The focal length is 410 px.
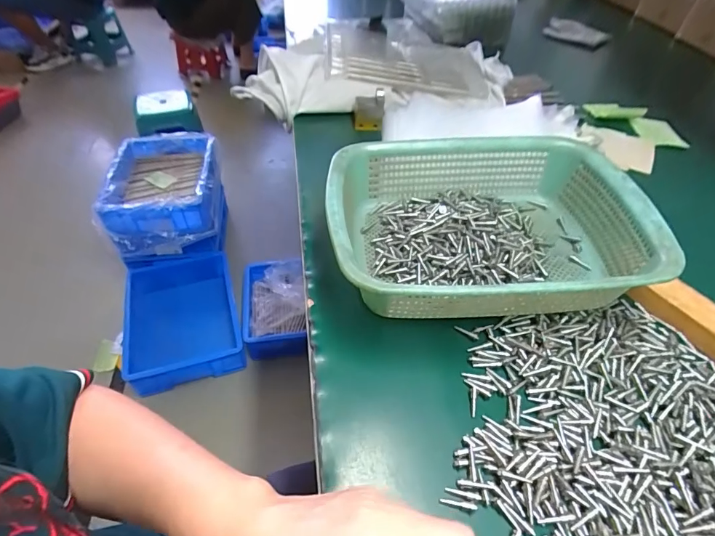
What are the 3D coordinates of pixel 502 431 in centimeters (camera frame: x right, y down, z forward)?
(11.1, 12.7, 31.5)

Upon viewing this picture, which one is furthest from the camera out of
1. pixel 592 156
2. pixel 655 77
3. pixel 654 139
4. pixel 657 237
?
pixel 655 77

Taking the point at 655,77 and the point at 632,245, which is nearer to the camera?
the point at 632,245

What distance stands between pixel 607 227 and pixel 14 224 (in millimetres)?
1918

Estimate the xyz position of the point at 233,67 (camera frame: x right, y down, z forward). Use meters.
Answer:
(-0.563, -0.908, 1.842)

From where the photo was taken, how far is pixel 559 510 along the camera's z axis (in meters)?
0.28

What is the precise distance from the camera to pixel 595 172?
43.5 cm

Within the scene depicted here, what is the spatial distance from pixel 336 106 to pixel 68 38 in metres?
1.89

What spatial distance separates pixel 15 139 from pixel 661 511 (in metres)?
2.08

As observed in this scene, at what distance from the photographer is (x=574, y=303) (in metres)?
0.37

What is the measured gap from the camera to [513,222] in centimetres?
45.1

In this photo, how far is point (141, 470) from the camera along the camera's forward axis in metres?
0.25

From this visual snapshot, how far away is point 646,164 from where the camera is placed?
58.5 centimetres

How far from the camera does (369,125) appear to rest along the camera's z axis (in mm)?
611

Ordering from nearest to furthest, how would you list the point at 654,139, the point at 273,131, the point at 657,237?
the point at 657,237 < the point at 654,139 < the point at 273,131

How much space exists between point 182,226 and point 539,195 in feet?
3.11

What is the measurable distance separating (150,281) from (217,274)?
0.660 ft

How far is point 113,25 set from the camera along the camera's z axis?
1735 millimetres

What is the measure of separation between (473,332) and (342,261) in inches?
5.62

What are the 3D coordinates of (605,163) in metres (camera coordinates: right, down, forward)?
(0.256, -0.108, 0.428)

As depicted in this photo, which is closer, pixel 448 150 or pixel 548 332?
pixel 548 332

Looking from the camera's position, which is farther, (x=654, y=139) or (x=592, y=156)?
(x=654, y=139)

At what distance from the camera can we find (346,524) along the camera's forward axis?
0.19m
